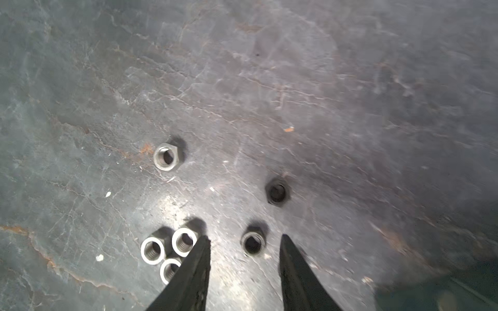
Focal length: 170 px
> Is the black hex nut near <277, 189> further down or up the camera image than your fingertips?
The black hex nut near <277, 189> is further up in the camera image.
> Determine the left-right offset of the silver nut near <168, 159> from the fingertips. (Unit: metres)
Roughly 0.077 m left for the silver nut near <168, 159>.
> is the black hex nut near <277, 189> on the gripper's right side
Yes.
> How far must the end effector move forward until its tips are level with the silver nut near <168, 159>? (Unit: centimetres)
Looks like 8.7 cm.
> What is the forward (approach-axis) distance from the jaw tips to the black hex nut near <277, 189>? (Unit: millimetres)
64 mm.
